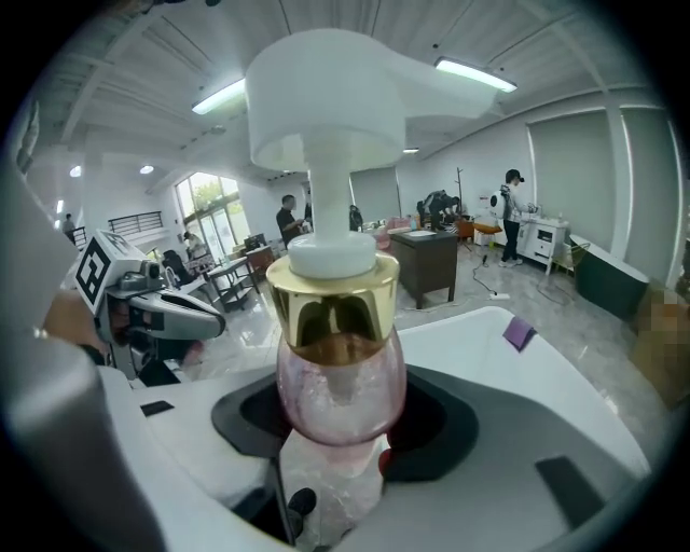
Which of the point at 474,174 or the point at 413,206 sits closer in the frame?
the point at 474,174

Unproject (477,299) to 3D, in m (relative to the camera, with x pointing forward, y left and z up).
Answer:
(1.612, -1.556, -0.242)

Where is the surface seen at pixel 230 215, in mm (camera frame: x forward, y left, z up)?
(5337, 4517, 2494)

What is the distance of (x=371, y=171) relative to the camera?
200.96 inches

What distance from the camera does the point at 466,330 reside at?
0.653 metres

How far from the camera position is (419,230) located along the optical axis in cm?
191.6

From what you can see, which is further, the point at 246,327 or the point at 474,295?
the point at 246,327

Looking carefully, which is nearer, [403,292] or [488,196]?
[403,292]

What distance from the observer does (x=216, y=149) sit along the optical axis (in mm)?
2016

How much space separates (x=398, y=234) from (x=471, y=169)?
3.686 meters

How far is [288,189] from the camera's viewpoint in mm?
5128

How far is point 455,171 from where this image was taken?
368.8 centimetres

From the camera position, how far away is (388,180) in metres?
5.258

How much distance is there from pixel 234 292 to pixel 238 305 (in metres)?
0.404

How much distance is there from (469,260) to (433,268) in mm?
1911

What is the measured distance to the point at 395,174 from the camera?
17.029 feet

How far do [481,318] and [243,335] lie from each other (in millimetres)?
2410

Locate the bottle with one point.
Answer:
[341,367]
